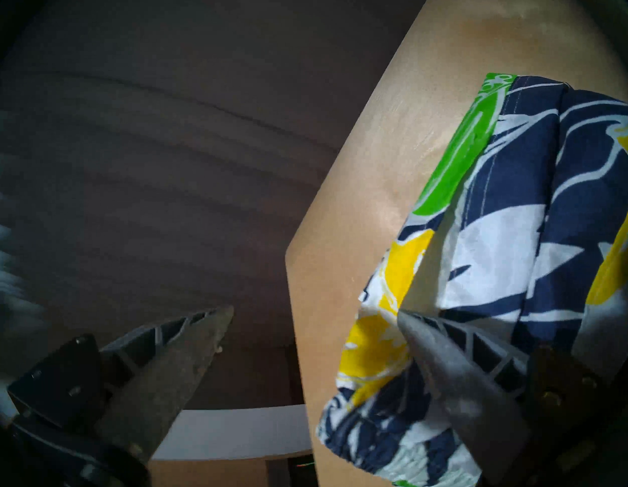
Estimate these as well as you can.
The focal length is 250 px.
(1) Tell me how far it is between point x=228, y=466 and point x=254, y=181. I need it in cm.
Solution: Somewhere around 155.5 cm.
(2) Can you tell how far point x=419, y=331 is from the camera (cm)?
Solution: 9.3 cm from the camera.
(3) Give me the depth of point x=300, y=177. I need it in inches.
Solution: The depth is 37.1 in.
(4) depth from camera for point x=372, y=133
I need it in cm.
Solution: Somewhere near 29.6 cm.
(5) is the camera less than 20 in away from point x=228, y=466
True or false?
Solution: False
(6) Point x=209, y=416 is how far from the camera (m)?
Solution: It's about 0.951 m away.
